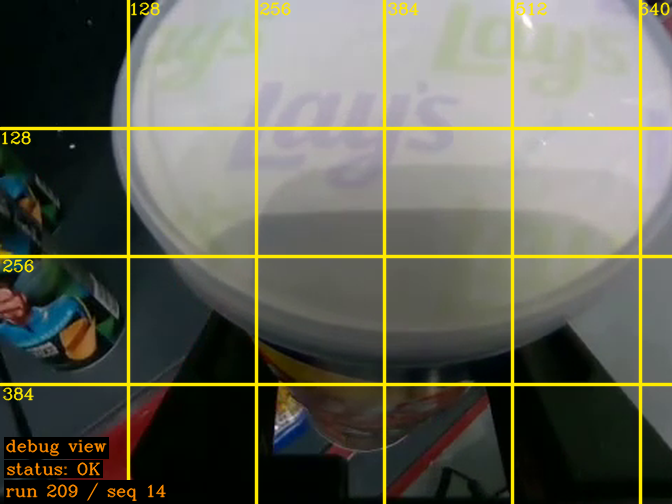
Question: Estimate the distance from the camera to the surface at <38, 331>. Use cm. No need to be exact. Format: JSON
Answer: {"value_cm": 29}

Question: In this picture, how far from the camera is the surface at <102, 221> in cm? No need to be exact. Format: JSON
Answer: {"value_cm": 42}

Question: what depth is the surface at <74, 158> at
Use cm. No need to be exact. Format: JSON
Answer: {"value_cm": 48}

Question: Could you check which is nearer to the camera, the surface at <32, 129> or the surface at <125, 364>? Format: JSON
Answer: {"value": "surface at <125, 364>"}

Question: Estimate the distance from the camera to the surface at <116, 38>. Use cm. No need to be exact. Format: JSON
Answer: {"value_cm": 45}

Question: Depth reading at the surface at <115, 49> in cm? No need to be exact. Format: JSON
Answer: {"value_cm": 45}

